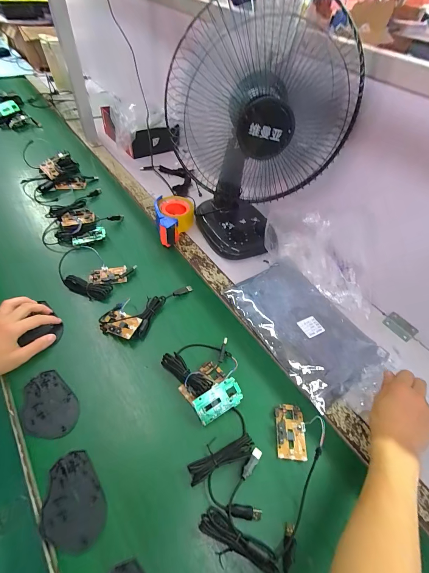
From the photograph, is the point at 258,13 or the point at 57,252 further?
the point at 57,252

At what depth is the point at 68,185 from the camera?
0.823 meters

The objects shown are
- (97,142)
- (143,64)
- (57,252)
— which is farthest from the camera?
(97,142)

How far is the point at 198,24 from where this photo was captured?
389mm

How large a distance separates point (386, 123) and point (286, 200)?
213 millimetres

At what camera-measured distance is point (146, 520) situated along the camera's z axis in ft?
1.160

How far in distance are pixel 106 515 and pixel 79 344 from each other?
26.7 centimetres

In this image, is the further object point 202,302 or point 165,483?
point 202,302

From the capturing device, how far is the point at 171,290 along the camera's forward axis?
584 millimetres

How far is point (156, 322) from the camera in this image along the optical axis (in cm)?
54.3

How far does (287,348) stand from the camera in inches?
20.54

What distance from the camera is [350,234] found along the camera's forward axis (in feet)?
1.963

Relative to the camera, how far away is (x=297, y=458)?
0.408 metres

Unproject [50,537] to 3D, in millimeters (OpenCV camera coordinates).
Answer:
(-204, 312, 334)

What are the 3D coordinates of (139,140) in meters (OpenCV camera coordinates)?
(-0.270, -0.521, 0.961)

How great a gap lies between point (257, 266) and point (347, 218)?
0.753 feet

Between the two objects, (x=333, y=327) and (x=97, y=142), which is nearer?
(x=333, y=327)

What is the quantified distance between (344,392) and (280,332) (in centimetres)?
15.2

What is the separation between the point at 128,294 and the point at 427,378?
2.052 ft

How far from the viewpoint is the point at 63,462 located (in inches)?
15.09

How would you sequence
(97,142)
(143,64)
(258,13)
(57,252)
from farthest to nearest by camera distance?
(97,142) → (143,64) → (57,252) → (258,13)

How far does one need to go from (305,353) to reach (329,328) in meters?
0.089

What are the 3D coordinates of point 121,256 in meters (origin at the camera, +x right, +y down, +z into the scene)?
(-0.229, -0.073, 0.661)
